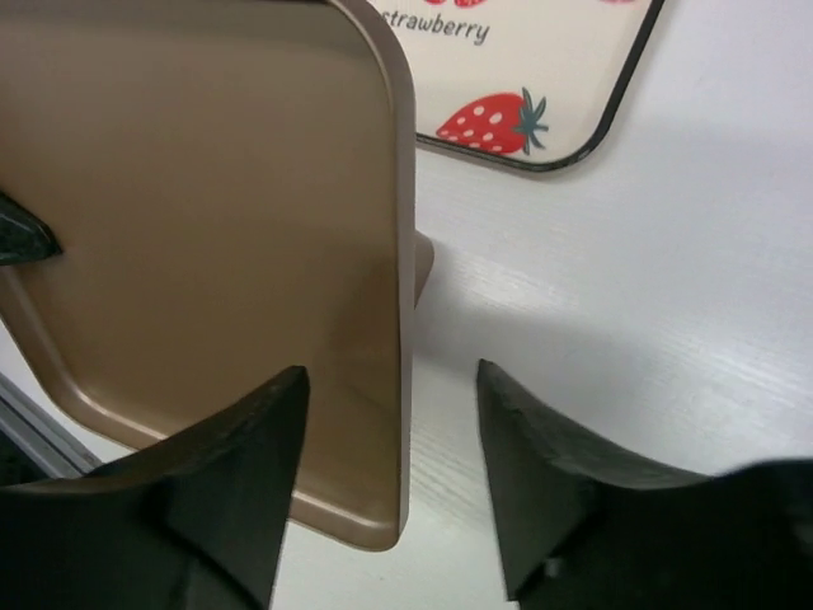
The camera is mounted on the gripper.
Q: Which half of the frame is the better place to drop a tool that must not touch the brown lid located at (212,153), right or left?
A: right
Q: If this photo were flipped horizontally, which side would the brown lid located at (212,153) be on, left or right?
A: right
